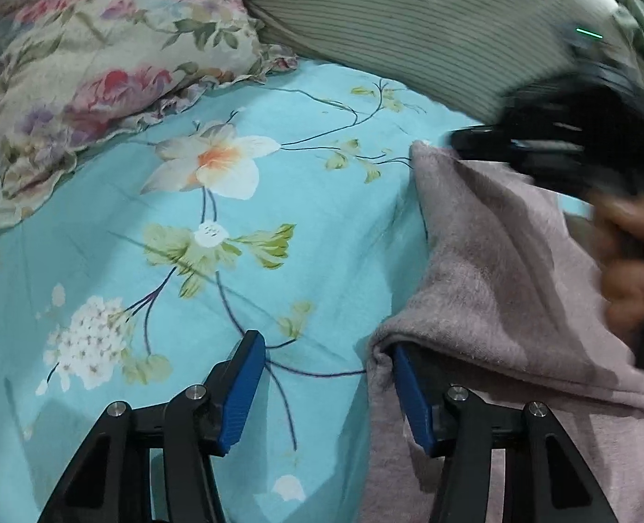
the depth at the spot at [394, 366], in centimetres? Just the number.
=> 10.2
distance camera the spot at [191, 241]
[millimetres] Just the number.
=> 140
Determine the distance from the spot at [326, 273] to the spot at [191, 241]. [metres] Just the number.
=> 0.073
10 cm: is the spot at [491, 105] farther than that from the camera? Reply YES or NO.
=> YES.
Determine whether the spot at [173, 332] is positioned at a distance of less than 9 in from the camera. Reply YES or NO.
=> YES.
